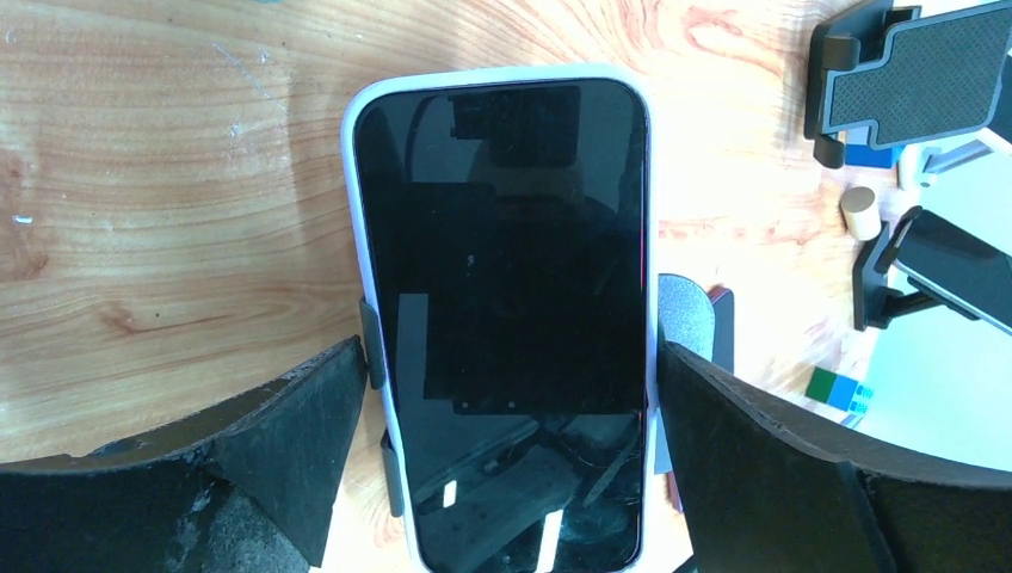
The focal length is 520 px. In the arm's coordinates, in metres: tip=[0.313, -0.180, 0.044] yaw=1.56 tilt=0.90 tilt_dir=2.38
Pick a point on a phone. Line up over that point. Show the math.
Phone: at (497, 155)
Going straight down, the gripper lands at: (510, 352)
Offset right in the picture ≈ -0.014 m
Offset up in the picture ≈ 0.055 m
Picture right, in the arm's axes = (cos(yaw), sin(yaw)) = (cos(1.56), sin(1.56)) = (0.011, 1.000)
Picture up, in the arm's axes = (-sin(yaw), cos(yaw)) = (-1.000, 0.011)
Move = offset right * picture right + offset up * picture up = -0.014 * (0.011, 1.000) + 0.055 * (-1.000, 0.011) = (-0.055, -0.013) m
Target = tip + move = (0.313, -0.180) + (-0.055, -0.013) = (0.258, -0.193) m
Length of the move = sqrt((-0.055)^2 + (-0.013)^2) = 0.057 m
Lined up to begin with (within 0.02 m)? 0.057 >= 0.02, so no
